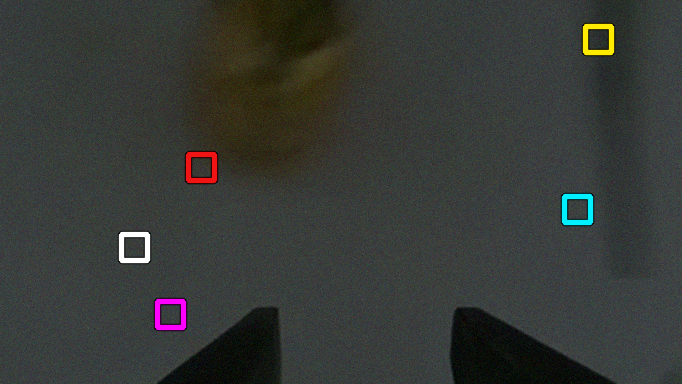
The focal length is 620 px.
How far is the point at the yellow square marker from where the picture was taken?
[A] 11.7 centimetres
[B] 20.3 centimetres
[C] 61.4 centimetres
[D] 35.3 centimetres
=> D
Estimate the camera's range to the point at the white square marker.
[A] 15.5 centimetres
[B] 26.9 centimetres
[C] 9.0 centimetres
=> B
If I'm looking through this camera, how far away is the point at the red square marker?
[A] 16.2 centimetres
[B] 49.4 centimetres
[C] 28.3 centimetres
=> C
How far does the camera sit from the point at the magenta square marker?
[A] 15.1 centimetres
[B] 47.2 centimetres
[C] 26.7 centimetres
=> C
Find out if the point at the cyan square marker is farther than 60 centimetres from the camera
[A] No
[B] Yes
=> A
